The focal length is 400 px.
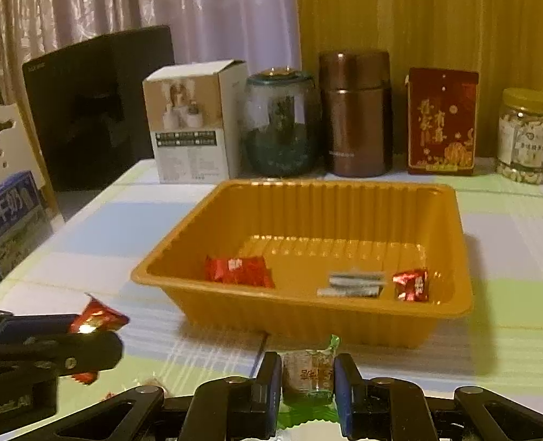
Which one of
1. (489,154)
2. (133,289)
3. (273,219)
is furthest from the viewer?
(489,154)

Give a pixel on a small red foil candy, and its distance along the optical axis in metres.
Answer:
[411, 283], 0.342 metres

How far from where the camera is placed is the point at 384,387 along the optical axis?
87mm

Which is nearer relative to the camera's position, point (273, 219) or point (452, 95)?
point (273, 219)

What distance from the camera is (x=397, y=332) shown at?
0.282 meters

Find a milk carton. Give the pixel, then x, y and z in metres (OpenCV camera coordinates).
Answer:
[8,216], at (-0.643, -0.028, 0.836)

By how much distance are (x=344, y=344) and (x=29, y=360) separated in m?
0.250

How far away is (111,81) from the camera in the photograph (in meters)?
0.817

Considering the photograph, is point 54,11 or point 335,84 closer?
point 335,84

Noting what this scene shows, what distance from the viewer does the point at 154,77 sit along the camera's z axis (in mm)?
594

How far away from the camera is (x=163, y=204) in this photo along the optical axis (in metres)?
0.605

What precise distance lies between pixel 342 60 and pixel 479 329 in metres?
0.416

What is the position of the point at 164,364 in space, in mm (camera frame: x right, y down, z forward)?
(-92, 120, 318)

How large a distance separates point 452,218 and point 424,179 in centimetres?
25.2

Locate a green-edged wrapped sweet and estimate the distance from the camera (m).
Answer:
(308, 370), 0.120 m

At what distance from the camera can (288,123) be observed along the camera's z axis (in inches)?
23.65

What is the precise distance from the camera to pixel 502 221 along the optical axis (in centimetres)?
45.2

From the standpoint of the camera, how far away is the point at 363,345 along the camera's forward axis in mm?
308

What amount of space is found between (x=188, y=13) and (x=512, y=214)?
1.457 m

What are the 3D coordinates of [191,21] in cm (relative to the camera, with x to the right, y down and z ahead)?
(-33.2, -80.6, 147.1)
